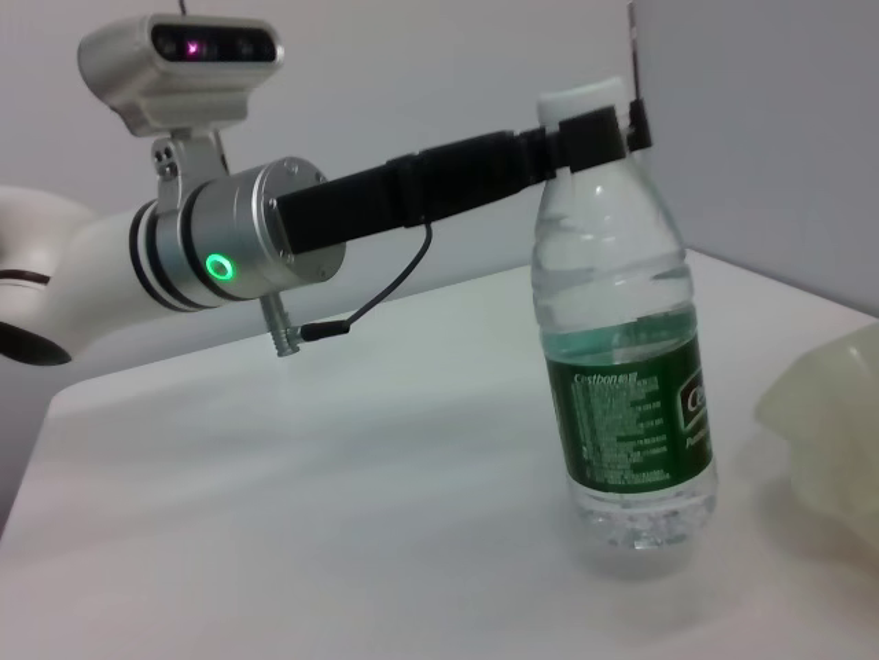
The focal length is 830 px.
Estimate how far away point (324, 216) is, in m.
0.314
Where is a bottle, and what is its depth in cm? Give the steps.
Location: (611, 281)
Endpoints: (589, 169), (662, 545)
Size in pixels = √((662 − 589)² + (545 − 169)²) = 383 px
Actual size ≈ 14.8 cm
Depth = focal length × actual size ÷ size in pixels = 830 × 14.8 ÷ 383 = 32.1 cm
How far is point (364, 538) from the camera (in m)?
0.447
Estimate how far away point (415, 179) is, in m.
0.296
